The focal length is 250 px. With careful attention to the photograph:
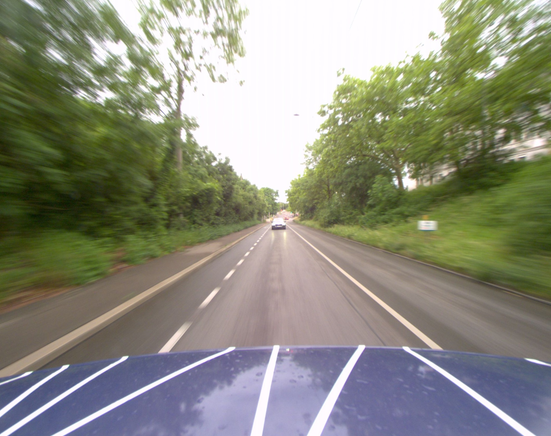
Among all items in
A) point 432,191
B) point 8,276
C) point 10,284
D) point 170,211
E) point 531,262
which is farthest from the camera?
point 432,191

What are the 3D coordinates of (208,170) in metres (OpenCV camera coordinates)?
(-5.18, -3.68, 19.55)

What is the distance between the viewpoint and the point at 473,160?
1347 cm

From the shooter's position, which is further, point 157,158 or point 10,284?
point 157,158

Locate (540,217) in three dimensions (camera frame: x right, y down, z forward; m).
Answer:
(6.20, -0.01, 5.88)

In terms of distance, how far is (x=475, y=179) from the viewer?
14.3m

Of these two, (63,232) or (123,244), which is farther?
(123,244)

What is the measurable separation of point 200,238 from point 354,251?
8.29 metres

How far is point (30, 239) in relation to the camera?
22.8 ft

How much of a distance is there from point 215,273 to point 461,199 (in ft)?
45.5

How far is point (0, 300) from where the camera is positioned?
4.50 m

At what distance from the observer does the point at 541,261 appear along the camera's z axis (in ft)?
18.7

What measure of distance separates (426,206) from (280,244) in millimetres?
8958

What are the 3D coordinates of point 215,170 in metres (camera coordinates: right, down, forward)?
(-4.73, -3.66, 19.76)

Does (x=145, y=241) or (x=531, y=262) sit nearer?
(x=531, y=262)

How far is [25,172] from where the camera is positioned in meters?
5.40

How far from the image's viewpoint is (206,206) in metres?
16.9

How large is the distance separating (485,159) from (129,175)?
17.0 meters

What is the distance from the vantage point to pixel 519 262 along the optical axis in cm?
618

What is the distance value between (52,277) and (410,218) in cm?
1599

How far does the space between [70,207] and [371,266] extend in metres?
10.2

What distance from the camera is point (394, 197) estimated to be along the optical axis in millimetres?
18225

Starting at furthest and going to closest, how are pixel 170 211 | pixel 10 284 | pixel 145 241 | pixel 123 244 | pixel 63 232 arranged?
pixel 170 211 → pixel 145 241 → pixel 123 244 → pixel 63 232 → pixel 10 284
